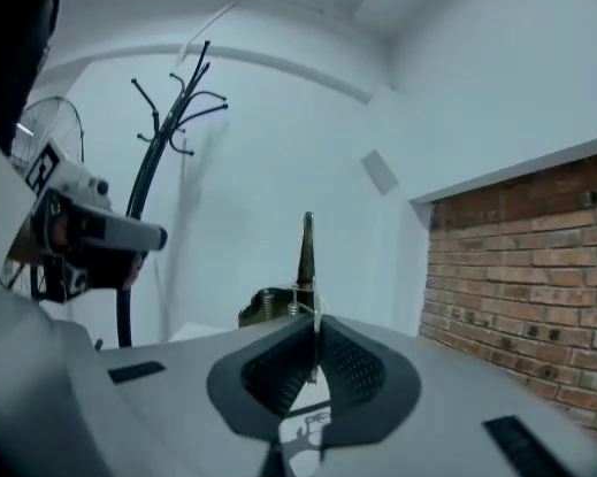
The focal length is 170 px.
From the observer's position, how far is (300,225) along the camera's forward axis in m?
0.776

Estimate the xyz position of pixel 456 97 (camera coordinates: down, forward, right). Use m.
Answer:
(-0.622, 0.436, 0.677)

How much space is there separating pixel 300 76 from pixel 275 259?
107.6 cm

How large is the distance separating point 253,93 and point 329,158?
21.54 inches

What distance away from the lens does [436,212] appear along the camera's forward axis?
69.1cm

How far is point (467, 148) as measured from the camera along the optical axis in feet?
1.394

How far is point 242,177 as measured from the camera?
2.400ft

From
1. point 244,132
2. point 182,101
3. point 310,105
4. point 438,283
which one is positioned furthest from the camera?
point 310,105

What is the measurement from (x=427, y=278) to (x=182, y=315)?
1.115 meters

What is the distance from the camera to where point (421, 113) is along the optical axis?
0.647 meters

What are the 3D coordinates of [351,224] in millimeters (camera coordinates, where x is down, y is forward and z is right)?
(-68, 831, 262)

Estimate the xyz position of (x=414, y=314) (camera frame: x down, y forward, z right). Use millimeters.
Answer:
(369, 682, 540)

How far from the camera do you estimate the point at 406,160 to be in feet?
2.425

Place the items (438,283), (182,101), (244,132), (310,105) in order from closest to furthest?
(182,101) < (438,283) < (244,132) < (310,105)

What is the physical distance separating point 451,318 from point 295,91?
54.22 inches

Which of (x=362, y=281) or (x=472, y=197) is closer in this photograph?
(x=472, y=197)

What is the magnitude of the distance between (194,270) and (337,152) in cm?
88.1

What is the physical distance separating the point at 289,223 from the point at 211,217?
336 mm

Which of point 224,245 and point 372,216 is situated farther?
point 372,216

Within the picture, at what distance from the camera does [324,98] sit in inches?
32.94

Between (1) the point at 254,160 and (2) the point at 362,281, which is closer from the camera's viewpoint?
(1) the point at 254,160

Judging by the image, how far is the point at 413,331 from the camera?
674 mm

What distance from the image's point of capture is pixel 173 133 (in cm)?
47.9
